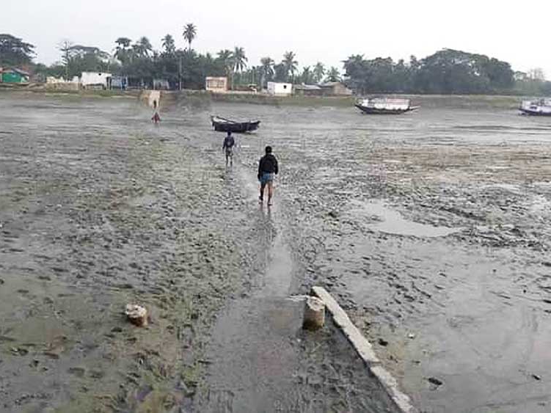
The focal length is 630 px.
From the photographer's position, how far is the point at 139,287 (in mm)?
8926

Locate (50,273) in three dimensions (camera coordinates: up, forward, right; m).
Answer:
(-0.99, 9.23, -3.32)

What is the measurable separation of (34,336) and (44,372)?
36.9 inches

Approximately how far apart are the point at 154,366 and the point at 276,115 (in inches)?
2432

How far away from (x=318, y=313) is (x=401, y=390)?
1.63 m

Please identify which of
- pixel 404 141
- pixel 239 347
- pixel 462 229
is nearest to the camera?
pixel 239 347

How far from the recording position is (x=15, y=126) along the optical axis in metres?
39.2

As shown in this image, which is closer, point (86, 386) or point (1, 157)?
point (86, 386)

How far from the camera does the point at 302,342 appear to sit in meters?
7.40

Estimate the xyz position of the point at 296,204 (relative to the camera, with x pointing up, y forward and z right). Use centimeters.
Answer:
(6, 1715, 57)

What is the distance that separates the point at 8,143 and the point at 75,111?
30573 mm

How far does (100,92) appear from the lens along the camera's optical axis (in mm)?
73450

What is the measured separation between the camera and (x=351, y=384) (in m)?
6.47

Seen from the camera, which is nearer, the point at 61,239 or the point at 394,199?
the point at 61,239

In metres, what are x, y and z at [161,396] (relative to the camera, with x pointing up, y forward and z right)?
(-1.75, 5.81, -1.06)

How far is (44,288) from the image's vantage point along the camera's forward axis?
8.48 meters

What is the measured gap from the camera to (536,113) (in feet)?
266

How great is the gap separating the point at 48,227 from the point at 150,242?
2.21 metres

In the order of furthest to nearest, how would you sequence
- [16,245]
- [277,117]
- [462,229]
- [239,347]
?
[277,117]
[462,229]
[16,245]
[239,347]

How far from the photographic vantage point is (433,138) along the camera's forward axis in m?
46.6

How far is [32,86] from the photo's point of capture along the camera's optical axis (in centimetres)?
7754

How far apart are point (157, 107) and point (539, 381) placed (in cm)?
6128

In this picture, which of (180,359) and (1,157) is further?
(1,157)
